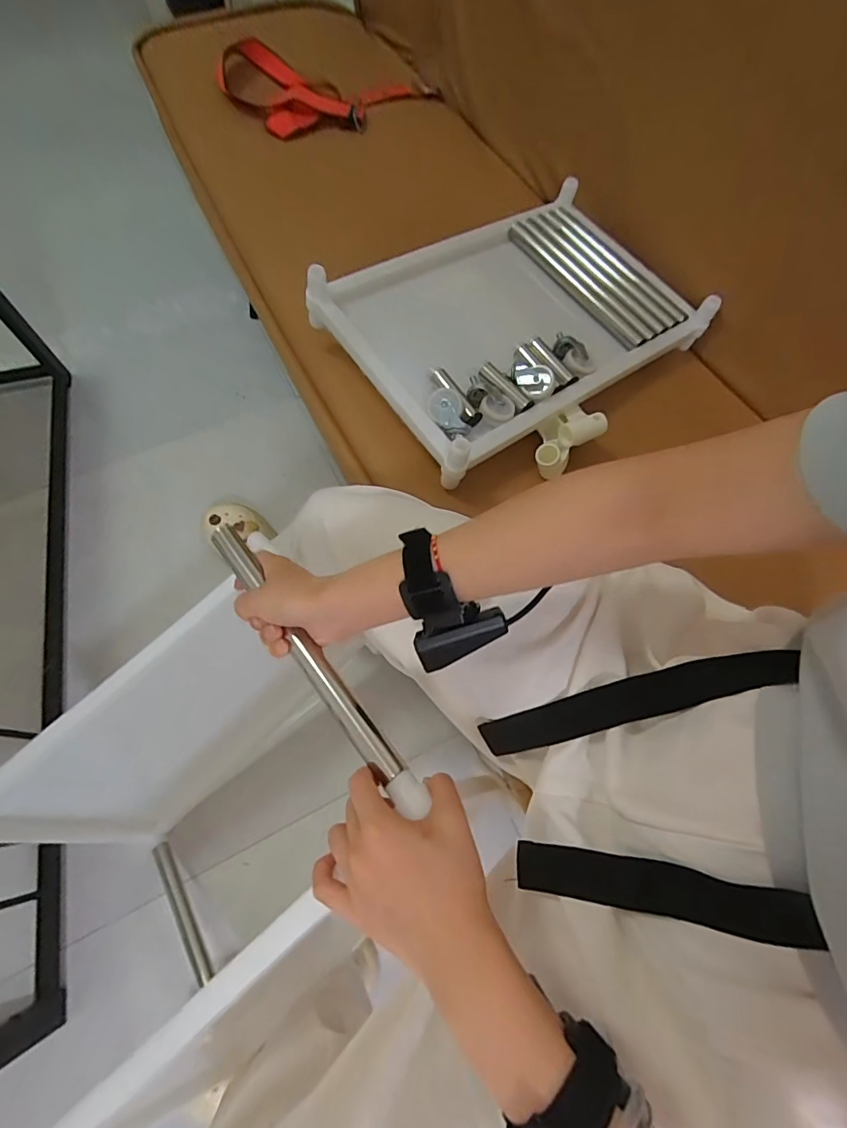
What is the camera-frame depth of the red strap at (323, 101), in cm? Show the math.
Opposite edges: (233, 42), (438, 99)
True size parallel to the image plane ≈ 39.2 cm
Size in pixels = √((438 - 233)² + (99 - 42)²) = 213 px
Focal length ≈ 480 px
Depth = focal length · true size / size in pixels = 480 · 39.2 / 213 = 88.3 cm
